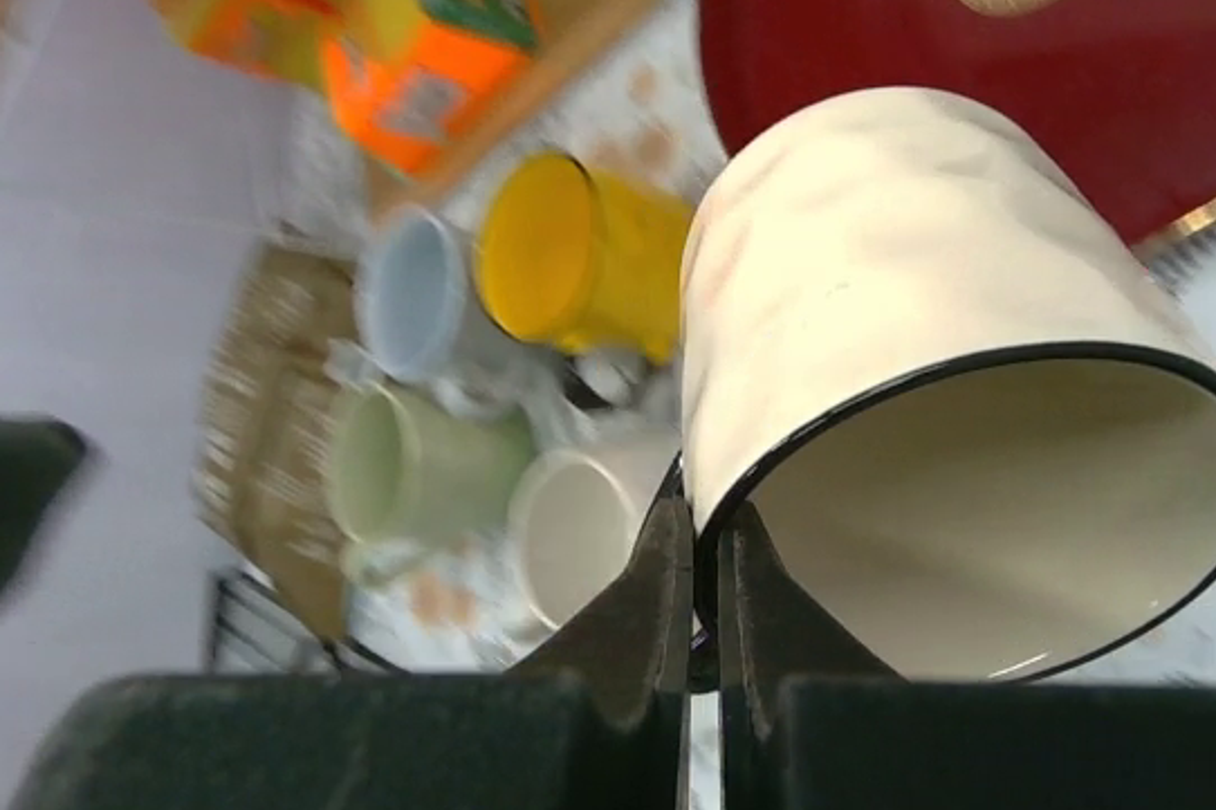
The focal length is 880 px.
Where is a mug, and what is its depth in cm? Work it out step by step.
Position in the image: (579, 503)
Endpoints: (533, 611), (613, 438)
Apparent size = √((613 - 533)² + (611 - 438)²) = 191 px
Physical size ≈ 8.4 cm
Depth = focal length · physical size / apparent size = 880 · 8.4 / 191 = 38.7 cm
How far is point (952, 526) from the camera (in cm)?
17.5
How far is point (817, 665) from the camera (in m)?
0.08
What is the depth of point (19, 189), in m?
0.63
